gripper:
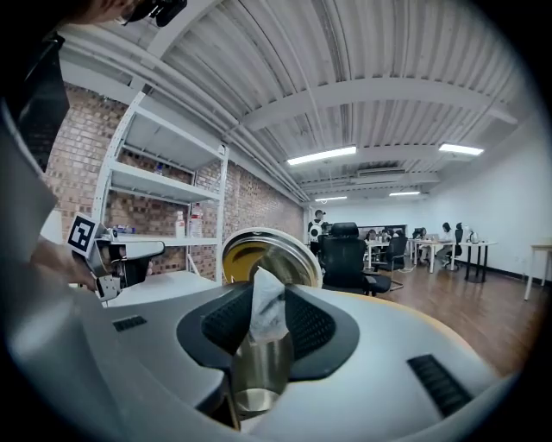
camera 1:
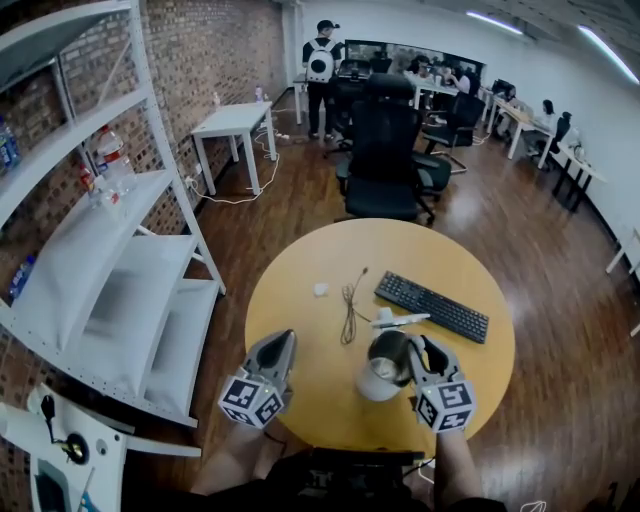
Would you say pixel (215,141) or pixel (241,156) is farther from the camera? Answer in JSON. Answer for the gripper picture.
{"result": "pixel (241,156)"}
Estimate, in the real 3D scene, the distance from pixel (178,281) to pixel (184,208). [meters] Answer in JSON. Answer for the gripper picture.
{"result_m": 0.87}
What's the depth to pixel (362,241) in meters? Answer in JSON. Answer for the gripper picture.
{"result_m": 1.33}
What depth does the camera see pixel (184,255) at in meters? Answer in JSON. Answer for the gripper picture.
{"result_m": 1.36}
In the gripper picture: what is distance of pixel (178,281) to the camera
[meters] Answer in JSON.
{"result_m": 0.97}
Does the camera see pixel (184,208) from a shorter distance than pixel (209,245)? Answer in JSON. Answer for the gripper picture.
{"result": true}
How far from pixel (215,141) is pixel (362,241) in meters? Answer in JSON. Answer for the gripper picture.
{"result_m": 2.47}
